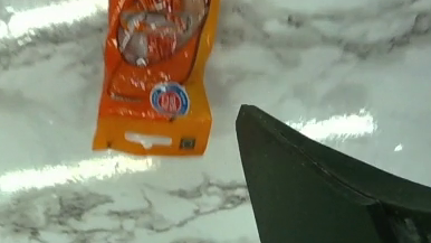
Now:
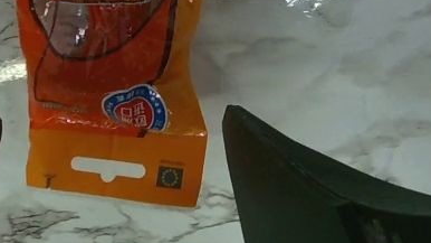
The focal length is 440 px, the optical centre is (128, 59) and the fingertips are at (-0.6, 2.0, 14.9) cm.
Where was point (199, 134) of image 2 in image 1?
[207, 119]
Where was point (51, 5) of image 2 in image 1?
[129, 35]
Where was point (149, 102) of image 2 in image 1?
[178, 95]
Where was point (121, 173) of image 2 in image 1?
[156, 142]
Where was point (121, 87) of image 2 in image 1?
[163, 85]
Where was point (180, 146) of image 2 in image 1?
[195, 125]
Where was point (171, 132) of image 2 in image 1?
[190, 117]
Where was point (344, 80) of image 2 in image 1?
[296, 101]
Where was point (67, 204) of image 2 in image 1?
[106, 188]
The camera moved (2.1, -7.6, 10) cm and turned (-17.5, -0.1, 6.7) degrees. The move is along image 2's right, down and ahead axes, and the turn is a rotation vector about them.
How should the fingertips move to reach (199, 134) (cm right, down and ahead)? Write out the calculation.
In image 1: (207, 119)
Lens distortion: small
Corrected for the turn = (207, 119) rotated by (17.5, 0.1, -6.7) degrees = (207, -26)
Disparity in y = -26 - 134 = -160 px
Pixels from centre = -26 - 59 = -85 px
Depth = (focal length · move down - pixels from centre · move ahead) / disparity = (440 · (-7.6) - (-85) · 10) / (-160) = (-3344 - (-850)) / (-160) = -2494 / (-160) = 15.6 cm
Right of the camera = (x - centre x) · depth / focal length = (199 - 128) · 15.6 / 440 = 2.5 cm
Down from the camera = (y - centre y) · depth / focal length = (134 - 59) · 15.6 / 440 = 2.7 cm
From the fingertips = (right, down, depth) - fingertips = (2.5, 2.7, 15.6) - (-0.6, 2.0, 14.9) = (3.1, 0.7, 0.7) cm
Between the fingers? maybe
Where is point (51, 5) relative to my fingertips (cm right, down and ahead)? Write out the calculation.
In image 1: (129, 35)
Lens distortion: small
Corrected for the turn = (129, 35) rotated by (17.5, 0.1, -6.7) degrees = (119, -106)
Disparity in y = -106 - 5 = -111 px
Pixels from centre = -106 - 59 = -165 px
Depth = (focal length · move down - pixels from centre · move ahead) / disparity = (440 · (-7.6) - (-165) · 10) / (-111) = (-3344 - (-1650)) / (-111) = -1694 / (-111) = 15.3 cm
Right of the camera = (x - centre x) · depth / focal length = (51 - 128) · 15.3 / 440 = -2.7 cm
Down from the camera = (y - centre y) · depth / focal length = (5 - 59) · 15.3 / 440 = -1.9 cm
From the fingertips = (right, down, depth) - fingertips = (-2.7, -1.9, 15.3) - (-0.6, 2.0, 14.9) = (-2.1, -3.9, 0.4) cm
Between the fingers? no
